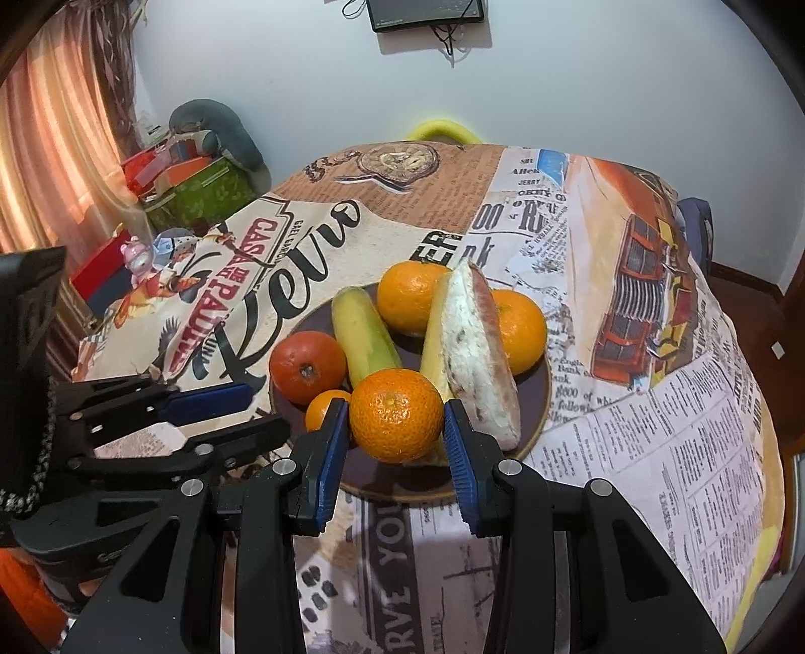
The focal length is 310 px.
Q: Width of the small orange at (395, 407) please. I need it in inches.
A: 1.3 inches
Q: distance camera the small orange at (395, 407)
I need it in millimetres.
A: 106 millimetres
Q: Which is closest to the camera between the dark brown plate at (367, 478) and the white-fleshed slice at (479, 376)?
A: The white-fleshed slice
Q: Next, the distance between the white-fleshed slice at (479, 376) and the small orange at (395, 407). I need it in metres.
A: 0.045 metres
